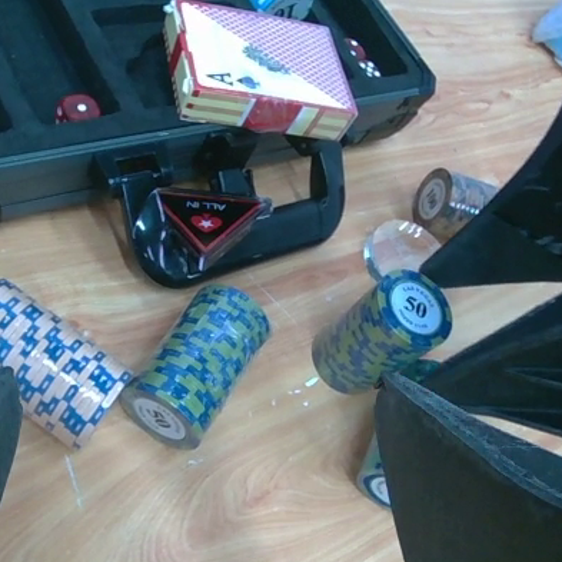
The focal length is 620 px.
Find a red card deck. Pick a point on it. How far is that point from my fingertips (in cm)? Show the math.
Where the fingertips would meet: at (197, 384), depth ≈ 14.9 cm
Red card deck: at (256, 69), depth ≈ 30.3 cm
Ahead = object depth - fingertip depth = 30.3 - 14.9 = 15.4 cm
Right of the fingertips ≈ 2.8 cm
Down from the fingertips ≈ -13.7 cm
Distance = √(ahead² + right² + down²) = √(15.4² + 2.8² + (-13.7)²) = 20.8 cm
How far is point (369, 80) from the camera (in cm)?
36.9
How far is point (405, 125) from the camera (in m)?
0.449
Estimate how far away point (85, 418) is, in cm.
23.7
